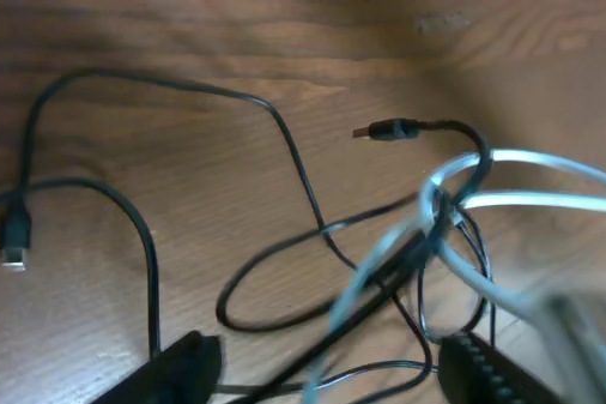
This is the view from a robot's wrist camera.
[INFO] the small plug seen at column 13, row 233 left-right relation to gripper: left
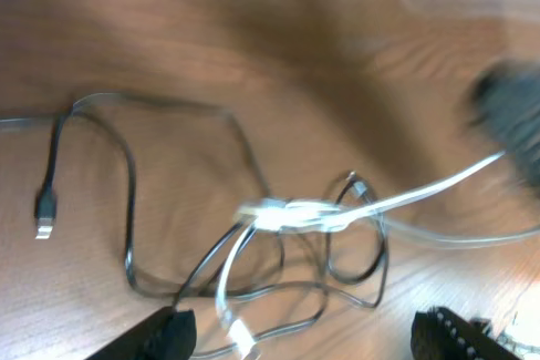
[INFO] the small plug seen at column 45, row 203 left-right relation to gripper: left
